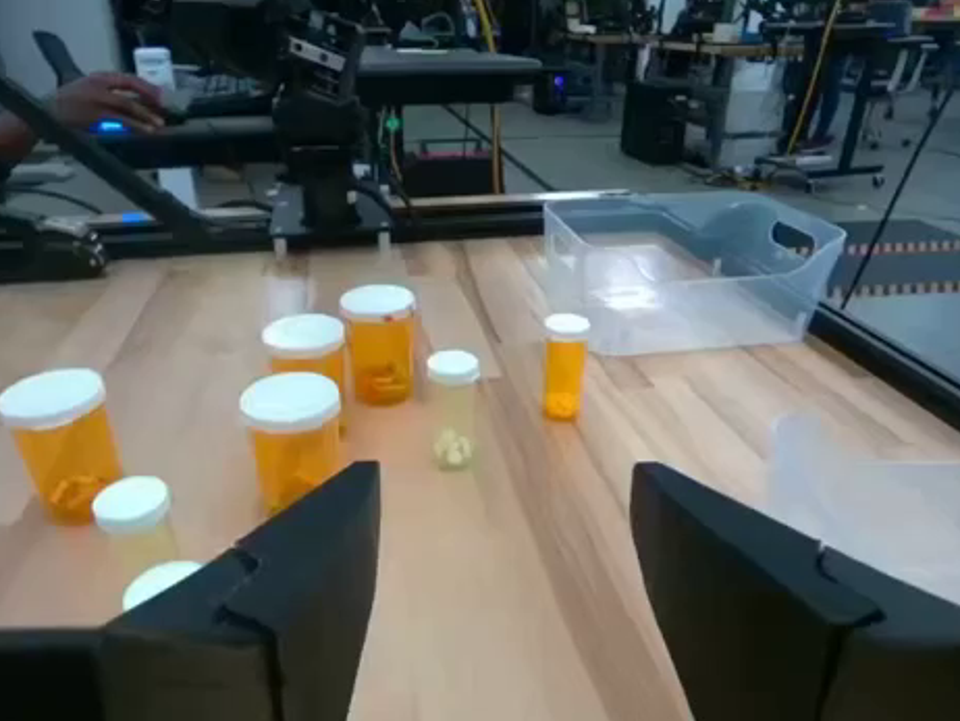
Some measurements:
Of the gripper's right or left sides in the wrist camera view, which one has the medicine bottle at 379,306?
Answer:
Left.
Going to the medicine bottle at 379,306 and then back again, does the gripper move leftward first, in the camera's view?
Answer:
Yes.
